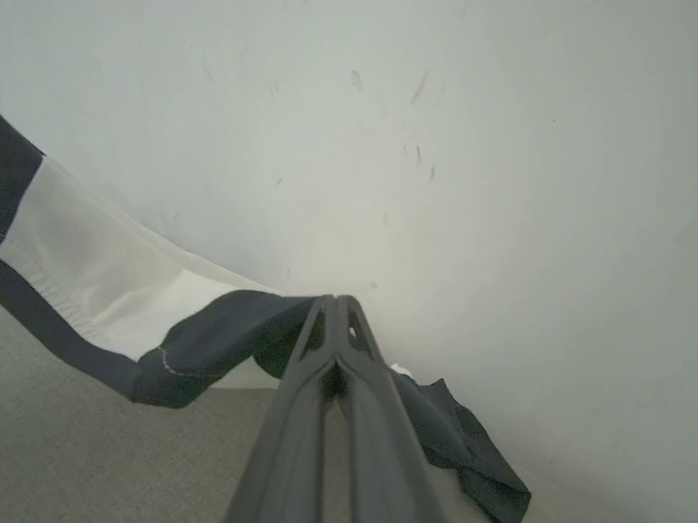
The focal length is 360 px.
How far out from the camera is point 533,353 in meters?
0.357

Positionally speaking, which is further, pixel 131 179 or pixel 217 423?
pixel 131 179

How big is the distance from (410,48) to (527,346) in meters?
0.292

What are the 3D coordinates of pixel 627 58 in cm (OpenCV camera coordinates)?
(17.9, -13.1, 22.9)

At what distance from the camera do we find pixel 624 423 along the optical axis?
34.4 centimetres

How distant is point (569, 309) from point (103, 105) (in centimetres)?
65.8

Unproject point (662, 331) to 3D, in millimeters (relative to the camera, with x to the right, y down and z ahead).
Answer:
(253, 57, 290)

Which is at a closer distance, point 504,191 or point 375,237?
point 504,191

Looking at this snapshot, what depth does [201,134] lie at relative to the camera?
446 mm

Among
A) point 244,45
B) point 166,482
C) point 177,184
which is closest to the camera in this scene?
point 166,482

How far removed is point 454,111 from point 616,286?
193 millimetres

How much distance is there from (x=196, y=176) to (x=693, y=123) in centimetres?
50.3

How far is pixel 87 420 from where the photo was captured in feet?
0.861

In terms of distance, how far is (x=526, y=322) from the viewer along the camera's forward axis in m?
0.346

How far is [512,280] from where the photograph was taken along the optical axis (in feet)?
1.092

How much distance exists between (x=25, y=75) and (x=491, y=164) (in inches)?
31.24

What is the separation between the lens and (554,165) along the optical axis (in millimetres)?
276

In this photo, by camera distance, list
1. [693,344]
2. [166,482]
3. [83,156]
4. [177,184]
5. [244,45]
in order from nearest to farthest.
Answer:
[166,482]
[693,344]
[244,45]
[177,184]
[83,156]

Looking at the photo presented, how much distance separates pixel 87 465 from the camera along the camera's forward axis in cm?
23.6

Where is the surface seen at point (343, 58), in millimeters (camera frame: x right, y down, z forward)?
(-6, -180, 316)

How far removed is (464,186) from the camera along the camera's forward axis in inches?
12.45

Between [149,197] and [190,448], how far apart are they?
0.439 metres

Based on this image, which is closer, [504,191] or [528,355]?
[504,191]
